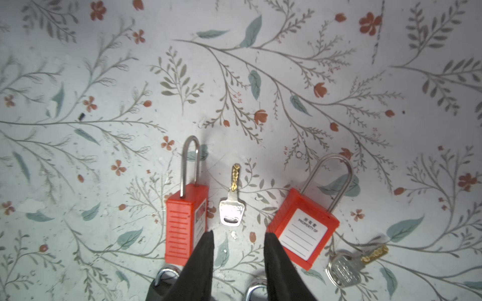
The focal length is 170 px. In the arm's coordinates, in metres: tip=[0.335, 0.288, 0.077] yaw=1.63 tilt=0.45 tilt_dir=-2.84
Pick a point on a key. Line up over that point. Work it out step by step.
Key: at (231, 207)
Spot straight below the gripper: (245, 202)
Gap right in the picture: about -0.012 m
Gap up in the picture: about -0.005 m
Picture right, in the arm's axes = (cos(yaw), sin(yaw)) = (cos(1.63), sin(1.63)) = (-0.059, 0.998)
Picture up, in the arm's axes = (-sin(yaw), cos(yaw)) = (-0.998, -0.059)
Move = gap right * picture right + gap up * picture up = -0.012 * (-0.059, 0.998) + (-0.005) * (-0.998, -0.059) = (0.006, -0.012) m
Target = tip + move = (0.335, 0.288) + (0.006, -0.012) = (0.341, 0.276) m
Length of the move = sqrt(0.006^2 + (-0.012)^2) = 0.013 m
Already lined up (within 0.02 m)? 0.013 < 0.02, so yes
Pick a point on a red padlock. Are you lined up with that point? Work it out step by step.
Red padlock: at (303, 225)
Spot straight below the gripper: (245, 202)
Gap right in the picture: about 0.047 m
Gap up in the picture: about -0.009 m
Picture right, in the arm's axes = (cos(yaw), sin(yaw)) = (cos(1.63), sin(1.63)) = (-0.059, 0.998)
Picture up, in the arm's axes = (-sin(yaw), cos(yaw)) = (-0.998, -0.059)
Move = gap right * picture right + gap up * picture up = 0.047 * (-0.059, 0.998) + (-0.009) * (-0.998, -0.059) = (0.006, 0.047) m
Target = tip + move = (0.335, 0.288) + (0.006, 0.047) = (0.341, 0.335) m
Length of the move = sqrt(0.006^2 + 0.047^2) = 0.047 m
Lined up (within 0.02 m)? 0.047 >= 0.02, so no
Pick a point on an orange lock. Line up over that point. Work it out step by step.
Orange lock: at (186, 221)
Spot straight below the gripper: (245, 202)
Gap right in the picture: about -0.039 m
Gap up in the picture: about -0.003 m
Picture right, in the arm's axes = (cos(yaw), sin(yaw)) = (cos(1.63), sin(1.63)) = (-0.059, 0.998)
Picture up, in the arm's axes = (-sin(yaw), cos(yaw)) = (-0.998, -0.059)
Move = gap right * picture right + gap up * picture up = -0.039 * (-0.059, 0.998) + (-0.003) * (-0.998, -0.059) = (0.005, -0.039) m
Target = tip + move = (0.335, 0.288) + (0.005, -0.039) = (0.340, 0.249) m
Length of the move = sqrt(0.005^2 + (-0.039)^2) = 0.039 m
Already lined up (within 0.02 m)? 0.039 >= 0.02, so no
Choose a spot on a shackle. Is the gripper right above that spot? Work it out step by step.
Shackle: at (332, 156)
Spot straight below the gripper: (245, 202)
Gap right in the picture: about 0.071 m
Gap up in the picture: about 0.041 m
Picture right, in the arm's axes = (cos(yaw), sin(yaw)) = (cos(1.63), sin(1.63)) = (-0.059, 0.998)
Picture up, in the arm's axes = (-sin(yaw), cos(yaw)) = (-0.998, -0.059)
Move = gap right * picture right + gap up * picture up = 0.071 * (-0.059, 0.998) + 0.041 * (-0.998, -0.059) = (-0.045, 0.068) m
Target = tip + move = (0.335, 0.288) + (-0.045, 0.068) = (0.290, 0.356) m
Length of the move = sqrt((-0.045)^2 + 0.068^2) = 0.082 m
Lined up (within 0.02 m)? 0.082 >= 0.02, so no
